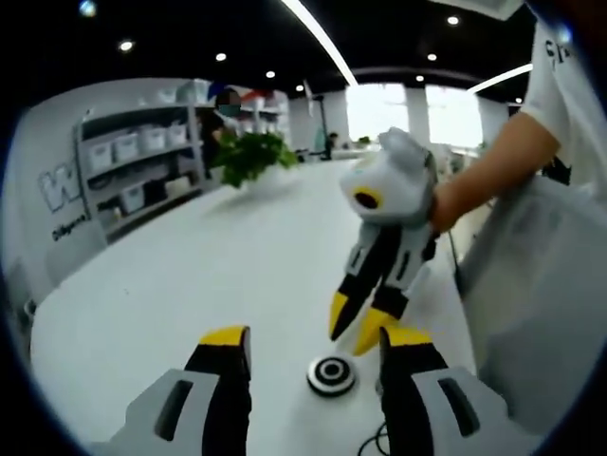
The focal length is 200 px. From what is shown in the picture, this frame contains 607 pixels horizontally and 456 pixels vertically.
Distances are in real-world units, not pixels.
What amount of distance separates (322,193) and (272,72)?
3.891m

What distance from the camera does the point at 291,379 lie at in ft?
0.517

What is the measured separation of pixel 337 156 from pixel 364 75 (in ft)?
9.420

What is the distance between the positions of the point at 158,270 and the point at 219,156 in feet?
1.676

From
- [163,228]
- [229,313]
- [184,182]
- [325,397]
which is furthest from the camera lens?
[184,182]

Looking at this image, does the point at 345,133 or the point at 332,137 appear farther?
the point at 345,133

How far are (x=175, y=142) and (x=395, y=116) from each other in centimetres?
476.1

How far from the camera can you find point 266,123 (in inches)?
139.35

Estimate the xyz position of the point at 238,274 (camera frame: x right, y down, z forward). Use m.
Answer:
(-0.126, 0.071, 0.336)

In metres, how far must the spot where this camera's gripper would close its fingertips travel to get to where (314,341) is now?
0.102

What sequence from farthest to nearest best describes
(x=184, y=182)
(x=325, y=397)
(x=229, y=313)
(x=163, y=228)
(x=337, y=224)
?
(x=184, y=182) > (x=163, y=228) > (x=337, y=224) > (x=229, y=313) > (x=325, y=397)

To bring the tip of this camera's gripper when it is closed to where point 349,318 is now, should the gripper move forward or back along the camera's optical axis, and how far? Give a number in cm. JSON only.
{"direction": "forward", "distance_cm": 7.6}

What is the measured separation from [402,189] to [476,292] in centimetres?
20.5

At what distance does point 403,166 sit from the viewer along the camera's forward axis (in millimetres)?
145

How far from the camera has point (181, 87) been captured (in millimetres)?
1690

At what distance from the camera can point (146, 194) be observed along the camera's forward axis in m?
1.653

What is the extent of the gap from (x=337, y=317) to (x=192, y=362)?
147mm

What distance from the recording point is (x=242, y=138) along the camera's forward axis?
71.3cm

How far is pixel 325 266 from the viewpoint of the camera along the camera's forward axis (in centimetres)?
32.8

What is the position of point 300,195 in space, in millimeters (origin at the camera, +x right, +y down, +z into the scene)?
(-38, -149, 774)

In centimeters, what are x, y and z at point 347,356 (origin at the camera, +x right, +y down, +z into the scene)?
(3.8, 12.5, 17.5)

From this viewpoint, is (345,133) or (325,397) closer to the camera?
(325,397)

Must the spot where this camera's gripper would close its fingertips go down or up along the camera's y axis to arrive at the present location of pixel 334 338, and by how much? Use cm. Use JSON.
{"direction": "down", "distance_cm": 4.8}

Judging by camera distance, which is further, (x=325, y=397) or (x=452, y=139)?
(x=452, y=139)

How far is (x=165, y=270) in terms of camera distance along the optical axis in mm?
368

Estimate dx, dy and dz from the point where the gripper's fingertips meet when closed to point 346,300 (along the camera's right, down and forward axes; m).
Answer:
(0.032, 0.006, 0.071)

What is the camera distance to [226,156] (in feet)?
2.246
